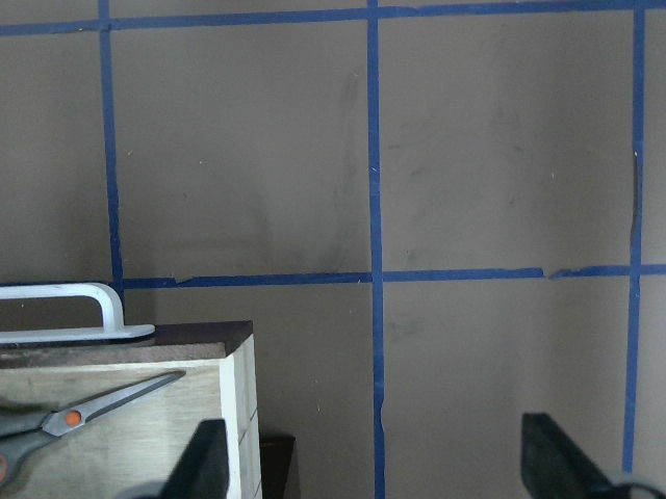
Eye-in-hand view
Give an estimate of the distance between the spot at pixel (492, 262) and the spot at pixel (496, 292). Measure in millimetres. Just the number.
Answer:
29
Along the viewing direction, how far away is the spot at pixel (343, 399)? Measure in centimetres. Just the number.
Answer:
46.3
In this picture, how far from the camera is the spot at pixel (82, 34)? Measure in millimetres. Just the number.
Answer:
434
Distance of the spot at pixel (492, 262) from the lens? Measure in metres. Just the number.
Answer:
0.447
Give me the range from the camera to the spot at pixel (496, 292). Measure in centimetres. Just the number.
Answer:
45.0
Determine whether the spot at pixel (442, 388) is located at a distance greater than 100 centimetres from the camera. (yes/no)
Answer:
no
